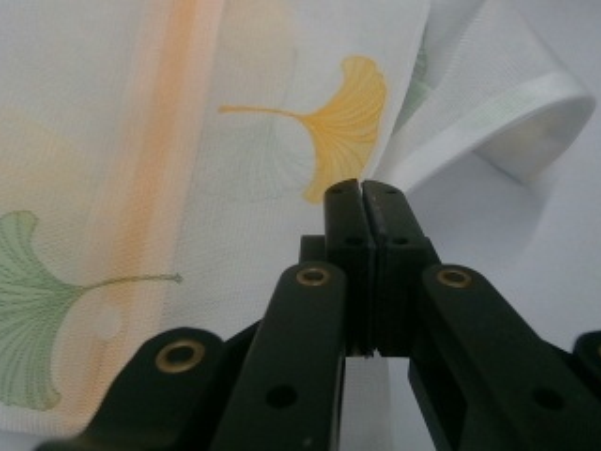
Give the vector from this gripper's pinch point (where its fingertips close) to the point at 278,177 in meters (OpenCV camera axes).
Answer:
(-0.027, -0.021, 0.052)

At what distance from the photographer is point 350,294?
8.6 cm

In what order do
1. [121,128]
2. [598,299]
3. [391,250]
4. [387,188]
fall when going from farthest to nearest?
[121,128], [598,299], [387,188], [391,250]

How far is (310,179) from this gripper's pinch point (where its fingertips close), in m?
0.057

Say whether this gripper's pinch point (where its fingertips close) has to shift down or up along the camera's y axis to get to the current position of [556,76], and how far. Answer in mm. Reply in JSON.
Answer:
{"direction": "up", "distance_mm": 52}

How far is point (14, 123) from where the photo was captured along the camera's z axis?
17.1cm

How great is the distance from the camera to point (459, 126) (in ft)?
0.464

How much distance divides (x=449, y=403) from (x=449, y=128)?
10.5cm

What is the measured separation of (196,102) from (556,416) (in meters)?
0.166

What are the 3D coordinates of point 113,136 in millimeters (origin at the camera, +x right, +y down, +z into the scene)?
(-75, -36, 172)

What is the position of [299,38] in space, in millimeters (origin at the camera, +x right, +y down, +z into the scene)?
(0, -85, 185)

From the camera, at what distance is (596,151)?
0.162 meters

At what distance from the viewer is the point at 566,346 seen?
5.24 inches

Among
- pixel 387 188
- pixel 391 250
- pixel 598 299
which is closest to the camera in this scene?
pixel 391 250

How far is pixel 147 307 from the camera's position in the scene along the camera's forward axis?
0.457 feet

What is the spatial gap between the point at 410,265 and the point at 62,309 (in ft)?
0.407

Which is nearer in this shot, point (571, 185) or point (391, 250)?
point (391, 250)

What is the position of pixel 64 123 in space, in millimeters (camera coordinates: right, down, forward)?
(-95, -42, 173)

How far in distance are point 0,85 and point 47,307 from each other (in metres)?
0.099

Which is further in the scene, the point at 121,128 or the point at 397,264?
the point at 121,128

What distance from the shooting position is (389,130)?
0.160 metres

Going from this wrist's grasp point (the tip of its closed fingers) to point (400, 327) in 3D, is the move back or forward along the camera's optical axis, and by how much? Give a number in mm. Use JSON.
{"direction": "back", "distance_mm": 25}

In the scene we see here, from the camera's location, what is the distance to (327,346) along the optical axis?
6.1 centimetres

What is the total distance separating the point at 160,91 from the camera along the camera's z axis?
178mm

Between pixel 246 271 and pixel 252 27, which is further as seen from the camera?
pixel 252 27

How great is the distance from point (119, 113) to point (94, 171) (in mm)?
28

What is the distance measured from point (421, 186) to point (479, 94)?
0.130 feet
